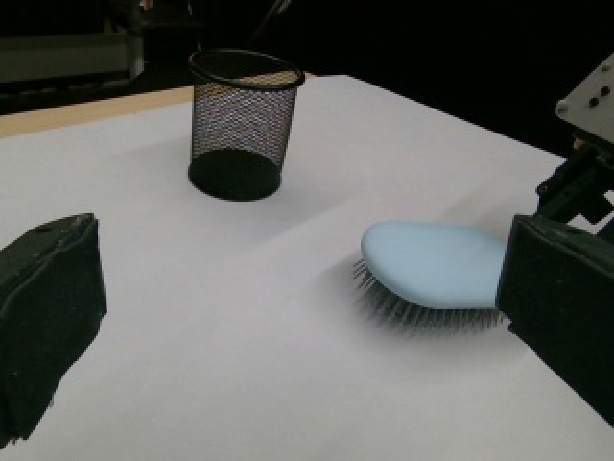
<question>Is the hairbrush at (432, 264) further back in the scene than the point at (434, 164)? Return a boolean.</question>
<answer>False</answer>
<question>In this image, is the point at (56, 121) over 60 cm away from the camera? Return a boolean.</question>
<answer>False</answer>
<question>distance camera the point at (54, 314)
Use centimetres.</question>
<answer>~6.6 cm</answer>
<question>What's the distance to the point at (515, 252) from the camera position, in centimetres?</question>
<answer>~9.3 cm</answer>
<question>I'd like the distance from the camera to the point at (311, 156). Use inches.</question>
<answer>~17.2 in</answer>
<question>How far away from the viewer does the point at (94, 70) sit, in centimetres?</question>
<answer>~160.8 cm</answer>
